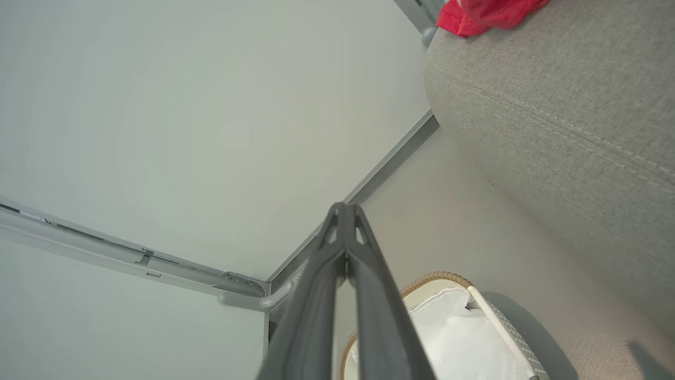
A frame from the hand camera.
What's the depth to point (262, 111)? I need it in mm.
About 641 mm from the camera.

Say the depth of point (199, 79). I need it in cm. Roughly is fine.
About 57 cm from the camera.

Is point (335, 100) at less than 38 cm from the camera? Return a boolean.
False

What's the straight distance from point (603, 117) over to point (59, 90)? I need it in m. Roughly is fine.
The distance is about 0.86 m.

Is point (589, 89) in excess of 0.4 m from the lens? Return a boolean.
False

